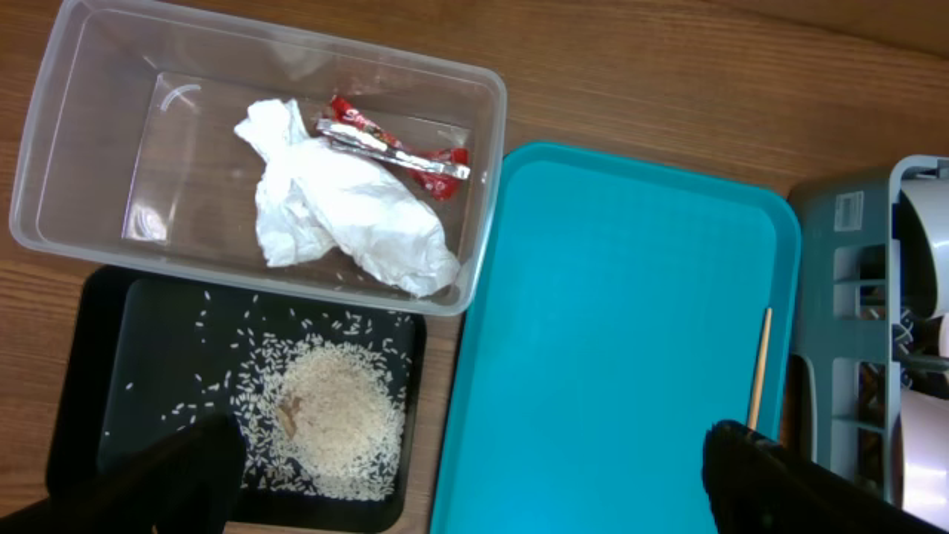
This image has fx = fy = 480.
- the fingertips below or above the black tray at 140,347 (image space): below
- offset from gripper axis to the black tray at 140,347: 11.3 in left, 6.6 in down
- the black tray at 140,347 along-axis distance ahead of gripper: 10.3 in
